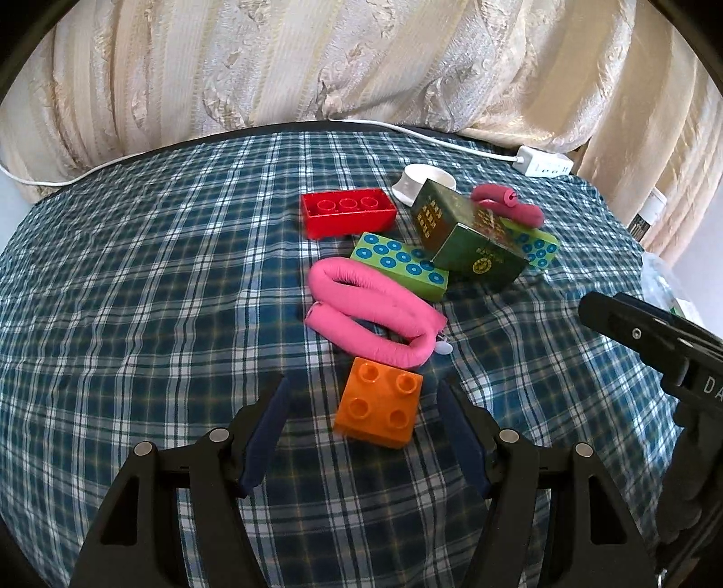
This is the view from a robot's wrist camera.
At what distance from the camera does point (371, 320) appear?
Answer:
0.141 m
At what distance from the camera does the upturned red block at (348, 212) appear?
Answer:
0.180 m
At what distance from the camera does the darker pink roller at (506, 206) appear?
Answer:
0.190 m
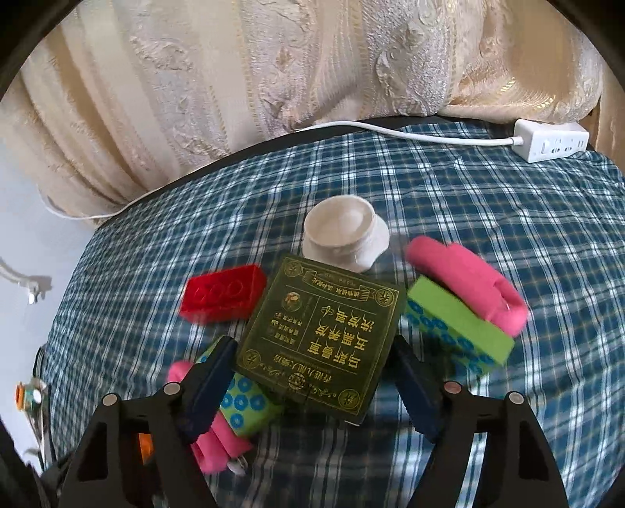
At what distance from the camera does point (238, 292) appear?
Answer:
0.154 m
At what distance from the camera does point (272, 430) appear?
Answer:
0.117 m
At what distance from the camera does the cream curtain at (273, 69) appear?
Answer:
0.219 m
